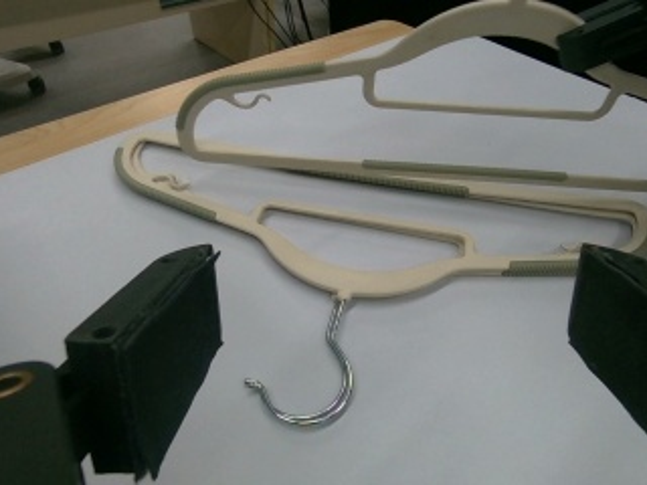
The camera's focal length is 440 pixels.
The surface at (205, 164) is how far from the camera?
365 millimetres
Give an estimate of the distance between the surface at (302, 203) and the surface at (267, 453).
181 millimetres
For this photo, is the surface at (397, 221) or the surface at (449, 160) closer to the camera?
The surface at (397, 221)
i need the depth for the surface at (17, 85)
1678 millimetres
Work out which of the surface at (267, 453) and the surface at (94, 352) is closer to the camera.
The surface at (94, 352)
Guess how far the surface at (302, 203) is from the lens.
334 millimetres
